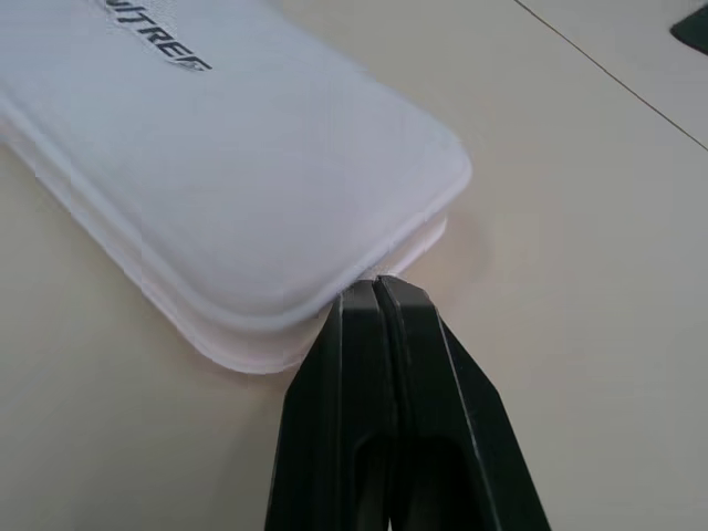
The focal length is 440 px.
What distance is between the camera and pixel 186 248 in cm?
8.9

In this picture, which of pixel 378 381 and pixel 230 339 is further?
pixel 230 339

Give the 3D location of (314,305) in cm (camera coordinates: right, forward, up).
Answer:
(-0.7, 8.7, -0.8)

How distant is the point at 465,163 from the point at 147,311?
9.2 cm

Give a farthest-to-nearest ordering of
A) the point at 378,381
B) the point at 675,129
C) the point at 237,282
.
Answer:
1. the point at 675,129
2. the point at 237,282
3. the point at 378,381

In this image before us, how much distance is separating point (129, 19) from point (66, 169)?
5.8 cm

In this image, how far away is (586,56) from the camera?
9.20 inches

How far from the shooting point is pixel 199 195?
3.74 inches

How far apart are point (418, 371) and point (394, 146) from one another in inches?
2.75

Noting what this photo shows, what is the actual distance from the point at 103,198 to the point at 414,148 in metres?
0.08

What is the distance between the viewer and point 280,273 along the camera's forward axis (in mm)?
87

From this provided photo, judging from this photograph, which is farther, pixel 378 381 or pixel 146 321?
pixel 146 321

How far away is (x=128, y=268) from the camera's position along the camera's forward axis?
0.336 feet

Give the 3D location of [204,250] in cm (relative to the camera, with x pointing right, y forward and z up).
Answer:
(-2.9, 8.8, 0.3)

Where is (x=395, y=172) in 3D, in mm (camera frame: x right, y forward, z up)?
(12, 109, 23)

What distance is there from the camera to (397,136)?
117 millimetres

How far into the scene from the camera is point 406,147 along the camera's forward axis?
0.12 metres

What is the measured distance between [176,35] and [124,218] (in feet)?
0.22

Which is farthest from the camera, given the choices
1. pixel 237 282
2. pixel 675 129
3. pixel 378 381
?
pixel 675 129

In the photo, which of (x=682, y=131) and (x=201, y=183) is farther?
(x=682, y=131)

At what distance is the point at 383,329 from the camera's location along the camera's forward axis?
6.9 centimetres

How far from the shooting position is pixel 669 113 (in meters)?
0.21

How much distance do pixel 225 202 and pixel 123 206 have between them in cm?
2.2
